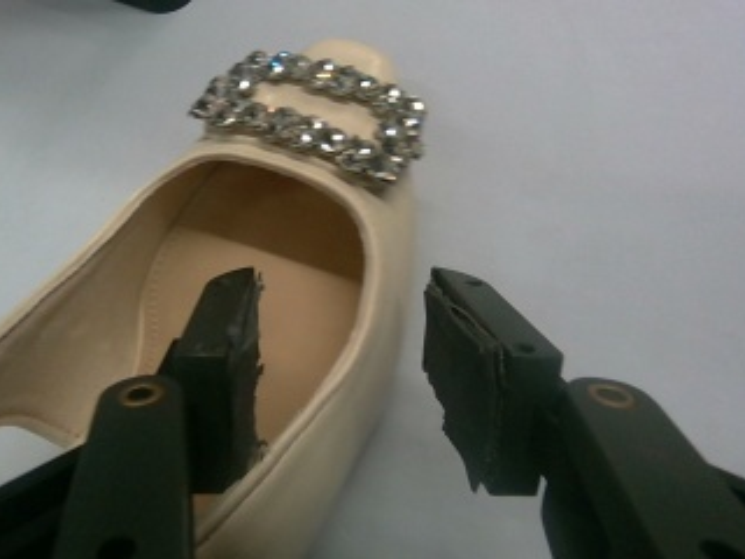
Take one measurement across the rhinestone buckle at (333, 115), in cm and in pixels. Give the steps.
Real size ≈ 5.7 cm
Edge pixels: (223, 75), (422, 149)
Size in the image = √((422 − 223)² + (149 − 75)²) = 212 px
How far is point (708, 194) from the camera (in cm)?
15.6
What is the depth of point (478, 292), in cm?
9.1
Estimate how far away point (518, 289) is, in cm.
14.8
